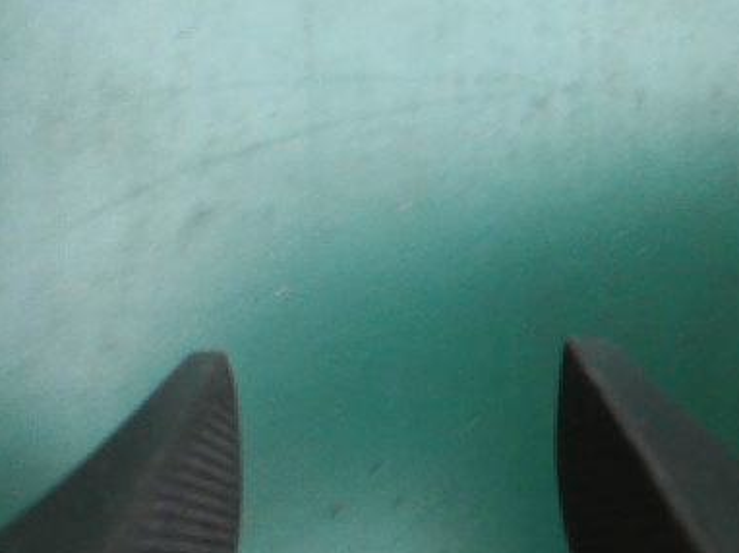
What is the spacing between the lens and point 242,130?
257 mm

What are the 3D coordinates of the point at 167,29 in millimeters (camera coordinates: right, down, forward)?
(-54, -66, 252)

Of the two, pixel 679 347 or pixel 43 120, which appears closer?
pixel 43 120

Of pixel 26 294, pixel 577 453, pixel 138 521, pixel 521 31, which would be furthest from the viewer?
pixel 521 31

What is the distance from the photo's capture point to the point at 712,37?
1.060 ft

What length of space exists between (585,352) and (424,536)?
160 mm

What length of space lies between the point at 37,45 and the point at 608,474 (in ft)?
0.636

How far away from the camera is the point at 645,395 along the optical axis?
0.334 ft

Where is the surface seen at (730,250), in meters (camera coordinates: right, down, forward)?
(0.118, -0.009, 0.314)

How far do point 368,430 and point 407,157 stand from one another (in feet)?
0.252

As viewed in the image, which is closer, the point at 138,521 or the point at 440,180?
the point at 138,521

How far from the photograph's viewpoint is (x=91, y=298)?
0.238 metres

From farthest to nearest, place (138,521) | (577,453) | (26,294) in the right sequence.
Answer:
(26,294), (577,453), (138,521)

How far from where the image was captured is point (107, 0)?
248 millimetres

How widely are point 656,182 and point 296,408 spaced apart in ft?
0.457

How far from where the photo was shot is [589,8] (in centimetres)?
30.5

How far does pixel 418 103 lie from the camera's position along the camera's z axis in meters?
0.278

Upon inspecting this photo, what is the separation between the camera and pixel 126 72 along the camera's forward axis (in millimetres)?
247

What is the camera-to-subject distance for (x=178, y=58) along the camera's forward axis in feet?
0.829

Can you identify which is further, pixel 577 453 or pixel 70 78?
pixel 70 78

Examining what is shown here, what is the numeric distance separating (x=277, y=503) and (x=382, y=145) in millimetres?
100

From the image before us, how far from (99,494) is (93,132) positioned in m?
0.171

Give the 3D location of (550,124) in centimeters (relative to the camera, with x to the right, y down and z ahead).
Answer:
(5.6, -4.7, 29.4)
